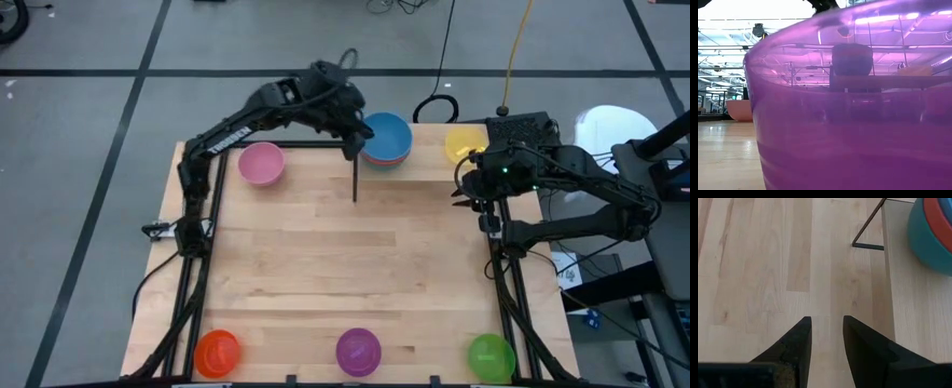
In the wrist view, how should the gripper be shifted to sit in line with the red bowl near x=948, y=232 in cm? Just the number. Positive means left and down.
(-13.5, -4.5)
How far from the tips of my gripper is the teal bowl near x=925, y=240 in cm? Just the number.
19.4
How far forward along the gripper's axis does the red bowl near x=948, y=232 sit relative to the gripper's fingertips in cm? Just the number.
10.9
